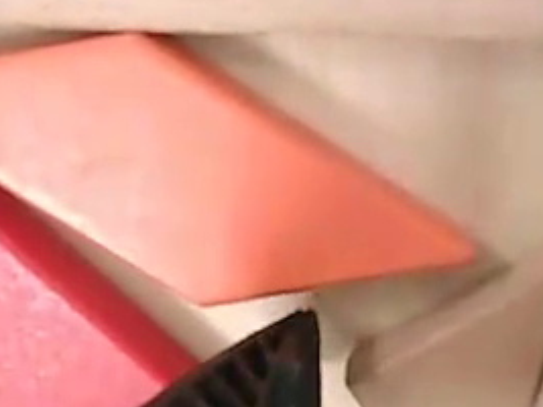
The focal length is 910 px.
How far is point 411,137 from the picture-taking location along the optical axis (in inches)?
4.54

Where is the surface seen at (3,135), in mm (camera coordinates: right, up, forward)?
(-32, 8, 116)

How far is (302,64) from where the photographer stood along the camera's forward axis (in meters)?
0.11

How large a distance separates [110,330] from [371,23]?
5.2 cm

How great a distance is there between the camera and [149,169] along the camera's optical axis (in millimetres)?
115

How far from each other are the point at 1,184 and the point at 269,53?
0.121ft

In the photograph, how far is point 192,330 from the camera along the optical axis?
13.0 cm

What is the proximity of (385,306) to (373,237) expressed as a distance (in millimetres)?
16

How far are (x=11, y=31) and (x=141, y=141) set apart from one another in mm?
22

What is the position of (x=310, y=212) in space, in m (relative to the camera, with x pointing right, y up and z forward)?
(0.005, -0.001, 0.113)

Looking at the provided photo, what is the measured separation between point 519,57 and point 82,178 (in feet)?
0.18

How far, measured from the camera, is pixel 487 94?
112 millimetres

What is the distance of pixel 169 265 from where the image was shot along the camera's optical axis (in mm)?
118

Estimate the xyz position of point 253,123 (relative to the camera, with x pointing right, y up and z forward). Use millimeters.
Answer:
(-2, 10, 111)

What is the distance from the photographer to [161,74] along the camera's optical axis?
11.1 centimetres

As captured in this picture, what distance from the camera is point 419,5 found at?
104 millimetres

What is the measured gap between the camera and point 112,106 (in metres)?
0.11
